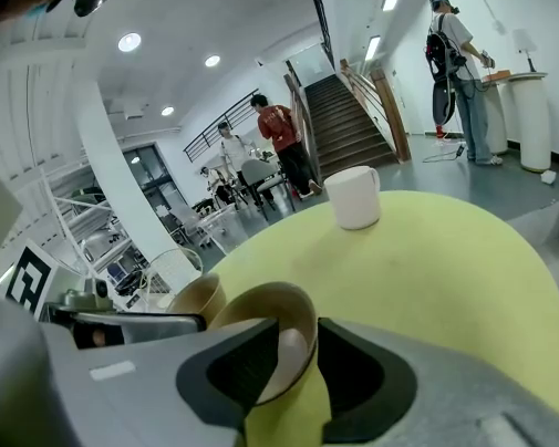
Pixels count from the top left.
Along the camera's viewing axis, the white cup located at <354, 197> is 0.25 m out.
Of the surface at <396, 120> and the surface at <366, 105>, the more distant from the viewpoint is the surface at <366, 105>.
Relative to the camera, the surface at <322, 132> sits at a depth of 3.18 m.
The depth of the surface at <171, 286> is 1.34 m.
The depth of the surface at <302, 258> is 0.28 m.
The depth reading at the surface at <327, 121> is 3.28 m.
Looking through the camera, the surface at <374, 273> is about 0.18 m away.
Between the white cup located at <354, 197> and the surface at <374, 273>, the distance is 0.12 m.
